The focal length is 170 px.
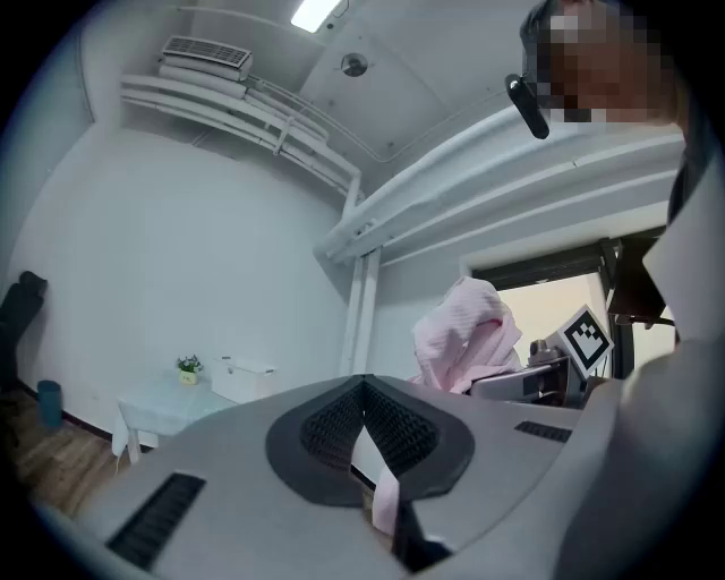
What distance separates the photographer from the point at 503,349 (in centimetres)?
16.9

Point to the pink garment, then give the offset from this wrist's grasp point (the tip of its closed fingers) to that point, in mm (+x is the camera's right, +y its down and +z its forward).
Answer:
(462,337), offset (102, -2, 62)

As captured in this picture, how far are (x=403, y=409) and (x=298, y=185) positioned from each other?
6.581 ft

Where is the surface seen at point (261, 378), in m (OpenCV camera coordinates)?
(-0.574, 0.493, 0.815)

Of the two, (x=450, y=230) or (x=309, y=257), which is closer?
(x=450, y=230)

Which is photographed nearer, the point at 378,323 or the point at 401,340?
the point at 401,340

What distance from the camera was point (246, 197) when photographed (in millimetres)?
1197

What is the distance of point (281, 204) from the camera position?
55.37 inches

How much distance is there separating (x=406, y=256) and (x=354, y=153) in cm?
130.6

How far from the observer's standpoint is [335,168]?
4.901 ft

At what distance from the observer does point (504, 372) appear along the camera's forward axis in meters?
0.156

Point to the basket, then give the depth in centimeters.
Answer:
[245,382], 76.8 centimeters

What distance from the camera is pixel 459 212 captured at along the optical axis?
968 millimetres

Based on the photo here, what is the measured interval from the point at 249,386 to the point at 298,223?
1372 millimetres

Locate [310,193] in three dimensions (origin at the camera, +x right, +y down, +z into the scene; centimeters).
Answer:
(-56.0, -104.8, 163.7)

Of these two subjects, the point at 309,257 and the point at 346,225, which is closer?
the point at 346,225

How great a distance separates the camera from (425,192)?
83.8cm

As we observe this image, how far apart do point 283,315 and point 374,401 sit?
135.3 centimetres

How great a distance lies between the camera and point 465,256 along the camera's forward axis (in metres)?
0.995
